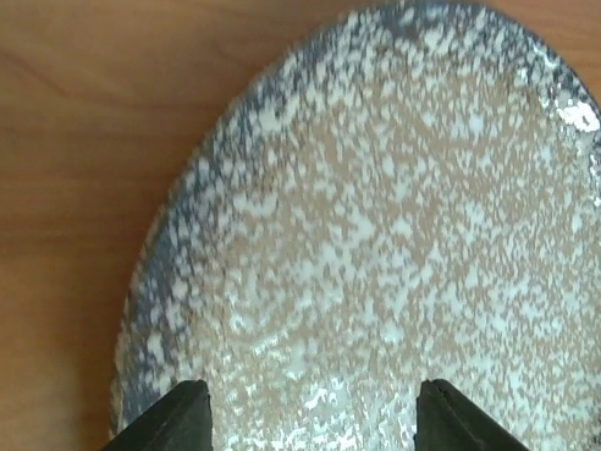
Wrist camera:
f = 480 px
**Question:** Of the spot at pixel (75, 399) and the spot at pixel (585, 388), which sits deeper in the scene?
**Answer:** the spot at pixel (585, 388)

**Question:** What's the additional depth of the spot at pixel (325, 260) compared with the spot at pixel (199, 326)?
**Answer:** 1.0 inches

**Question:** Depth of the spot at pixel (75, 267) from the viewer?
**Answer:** 4.9 inches

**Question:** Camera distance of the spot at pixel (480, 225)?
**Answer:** 7.9 inches

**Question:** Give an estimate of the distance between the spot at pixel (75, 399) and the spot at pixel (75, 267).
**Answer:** 1.4 inches

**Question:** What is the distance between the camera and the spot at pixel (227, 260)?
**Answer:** 5.4 inches

